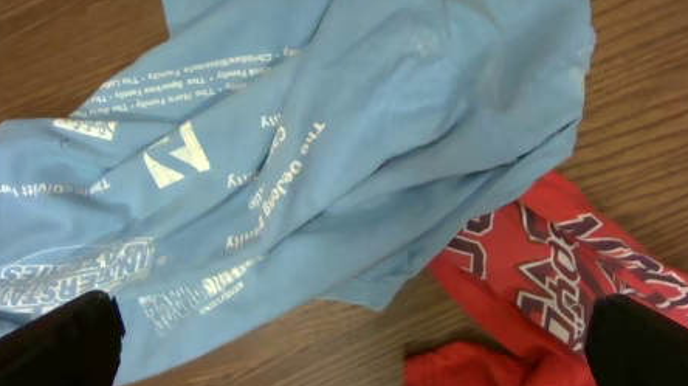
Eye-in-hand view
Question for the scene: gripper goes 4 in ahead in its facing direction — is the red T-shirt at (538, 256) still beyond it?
Yes

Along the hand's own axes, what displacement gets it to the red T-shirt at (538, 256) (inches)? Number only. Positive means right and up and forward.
[4.4, -4.8, 6.9]

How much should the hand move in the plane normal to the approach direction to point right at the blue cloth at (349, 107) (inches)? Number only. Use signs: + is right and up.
[-0.1, -1.4]

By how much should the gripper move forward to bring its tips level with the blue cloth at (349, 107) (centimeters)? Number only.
20.3

